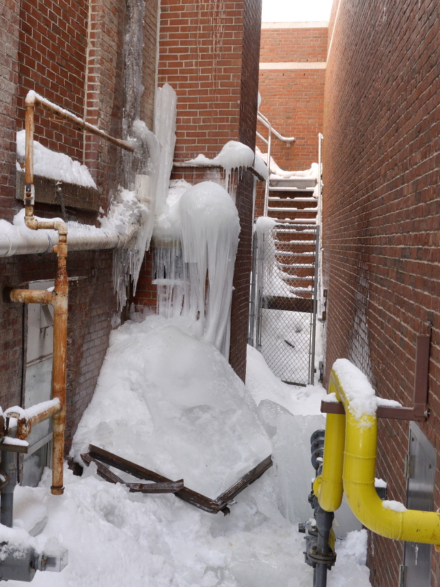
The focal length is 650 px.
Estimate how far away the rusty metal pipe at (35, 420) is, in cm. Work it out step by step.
Edge pixels: (16, 435), (59, 399)
Physical size ≈ 32.6 cm
Apparent size = √((59 − 16)² + (435 − 399)²) = 56 px
Distance from the camera = focal length × physical size / apparent size = 650 × 32.6 / 56 = 378.4 cm
